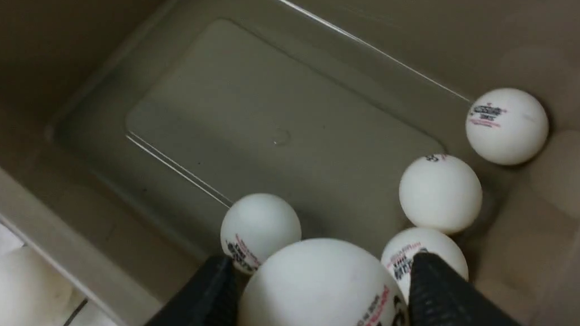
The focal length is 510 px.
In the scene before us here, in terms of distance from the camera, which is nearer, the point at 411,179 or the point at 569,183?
the point at 569,183

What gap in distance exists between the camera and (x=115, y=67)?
0.32 m

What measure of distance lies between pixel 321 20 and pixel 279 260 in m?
0.24

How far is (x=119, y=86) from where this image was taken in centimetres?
31.7

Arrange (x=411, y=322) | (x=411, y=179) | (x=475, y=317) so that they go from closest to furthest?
(x=475, y=317), (x=411, y=322), (x=411, y=179)

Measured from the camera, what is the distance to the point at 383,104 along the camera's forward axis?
0.30 m

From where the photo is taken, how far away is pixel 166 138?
30.0 cm

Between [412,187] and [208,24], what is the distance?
17.4 cm

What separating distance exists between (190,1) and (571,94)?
236 millimetres

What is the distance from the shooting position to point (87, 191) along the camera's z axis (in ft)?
0.88

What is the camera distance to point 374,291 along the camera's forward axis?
0.348ft

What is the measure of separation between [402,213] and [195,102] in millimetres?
139

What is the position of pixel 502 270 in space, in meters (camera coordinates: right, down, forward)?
(0.093, 0.047, 0.220)

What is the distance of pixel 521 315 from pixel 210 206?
0.17 meters

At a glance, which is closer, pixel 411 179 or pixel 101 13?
pixel 411 179

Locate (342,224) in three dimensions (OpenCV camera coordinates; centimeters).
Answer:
(2.8, 3.3, 27.3)

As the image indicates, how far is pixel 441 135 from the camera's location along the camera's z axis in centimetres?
29.1

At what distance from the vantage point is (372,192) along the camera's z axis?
11.01 inches

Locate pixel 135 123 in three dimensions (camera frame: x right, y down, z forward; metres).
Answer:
(-0.092, -0.024, 0.306)

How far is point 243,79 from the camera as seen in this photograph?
1.030 ft

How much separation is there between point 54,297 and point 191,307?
0.601 feet

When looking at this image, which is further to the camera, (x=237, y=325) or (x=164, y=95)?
(x=164, y=95)

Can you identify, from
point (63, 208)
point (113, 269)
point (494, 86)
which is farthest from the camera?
point (494, 86)
